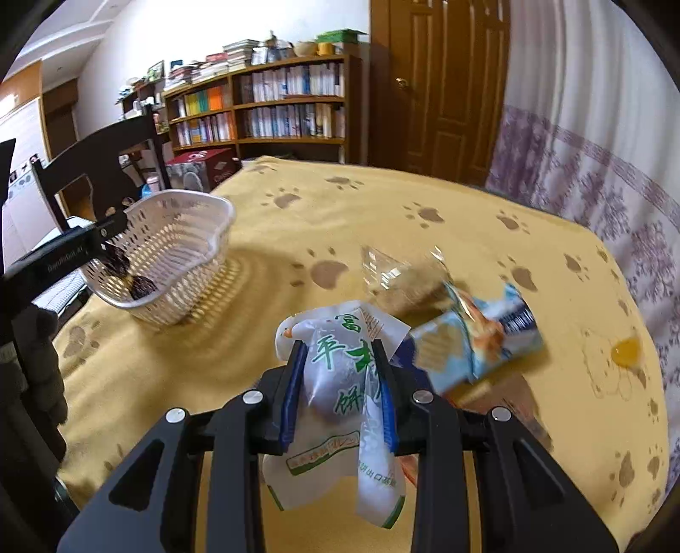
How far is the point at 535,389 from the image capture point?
17.1 centimetres

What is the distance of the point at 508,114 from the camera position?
0.867 m

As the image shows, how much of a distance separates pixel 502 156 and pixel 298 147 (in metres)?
1.274

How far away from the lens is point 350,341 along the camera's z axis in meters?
0.106

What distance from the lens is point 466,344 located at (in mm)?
173

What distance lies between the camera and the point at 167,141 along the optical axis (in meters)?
1.736

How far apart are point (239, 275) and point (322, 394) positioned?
0.718 feet

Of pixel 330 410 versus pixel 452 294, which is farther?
pixel 452 294

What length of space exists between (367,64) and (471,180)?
37.56 inches

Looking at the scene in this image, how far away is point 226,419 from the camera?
0.063 meters

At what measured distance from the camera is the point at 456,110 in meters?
1.168

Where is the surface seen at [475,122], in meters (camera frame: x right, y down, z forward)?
(0.794, -0.911, 1.162)

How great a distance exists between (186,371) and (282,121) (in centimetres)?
164.9

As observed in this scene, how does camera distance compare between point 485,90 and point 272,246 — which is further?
point 485,90

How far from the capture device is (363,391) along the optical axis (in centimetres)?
9.3

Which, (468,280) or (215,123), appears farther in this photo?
(215,123)

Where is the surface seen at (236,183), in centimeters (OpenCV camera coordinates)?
(-18.5, -17.4, 42.6)

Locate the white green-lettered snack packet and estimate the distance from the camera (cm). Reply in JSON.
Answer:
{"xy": [340, 374], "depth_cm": 9.2}
